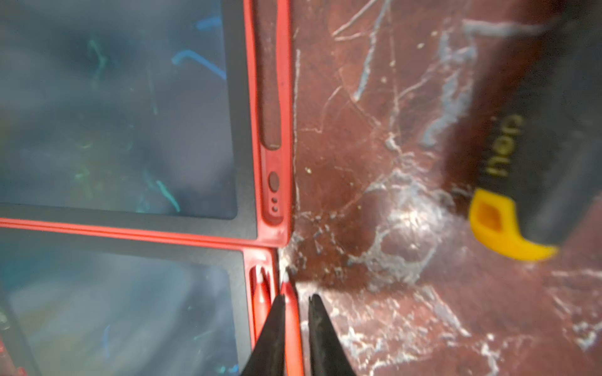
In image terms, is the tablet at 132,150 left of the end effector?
Yes.

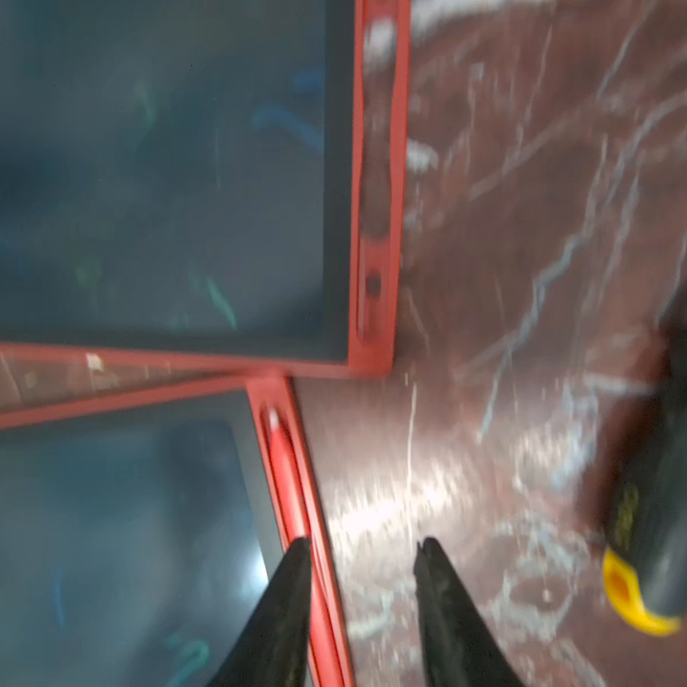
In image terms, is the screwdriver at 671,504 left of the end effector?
No.

